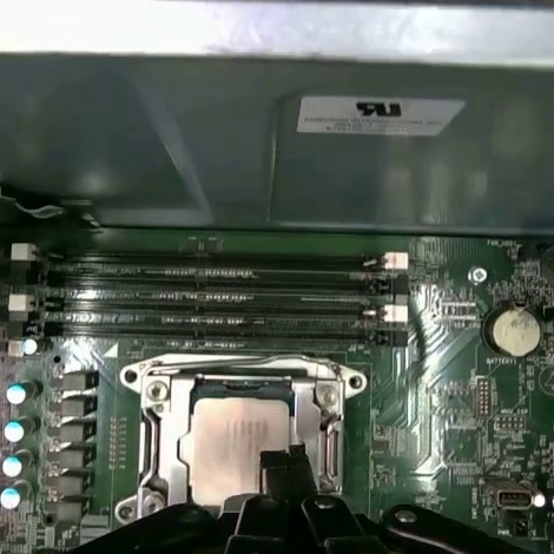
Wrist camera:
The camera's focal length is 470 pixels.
1. Give me the width of the coin battery located at 510,331, please.
2.3 centimeters
2. How far is the coin battery located at 510,331 to the cpu cover located at 157,442?
15.3 centimeters
3. what depth is the coin battery located at 510,331 at
19.3 centimeters
4. Please report the distance between the lens and the cpu cover located at 157,442.
19.0 centimeters
